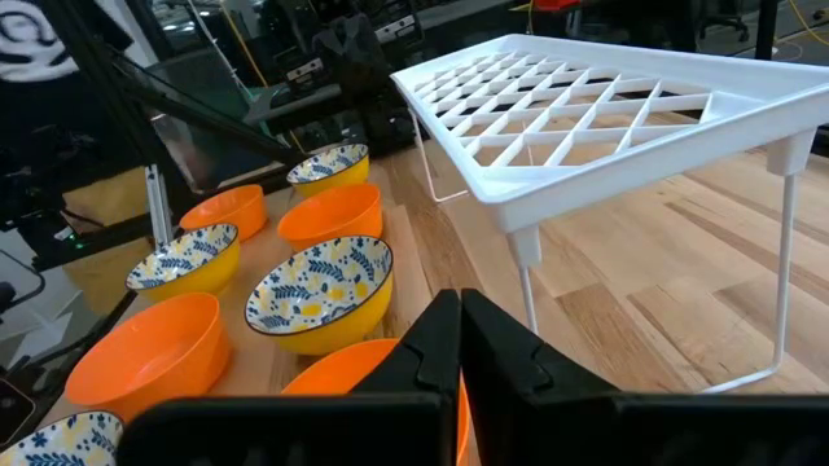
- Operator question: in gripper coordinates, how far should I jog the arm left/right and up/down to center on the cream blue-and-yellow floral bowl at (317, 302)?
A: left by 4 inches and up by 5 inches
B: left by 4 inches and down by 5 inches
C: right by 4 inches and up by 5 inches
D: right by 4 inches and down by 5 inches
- B
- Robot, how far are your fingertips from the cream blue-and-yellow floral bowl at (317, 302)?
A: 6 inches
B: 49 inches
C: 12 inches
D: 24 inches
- C
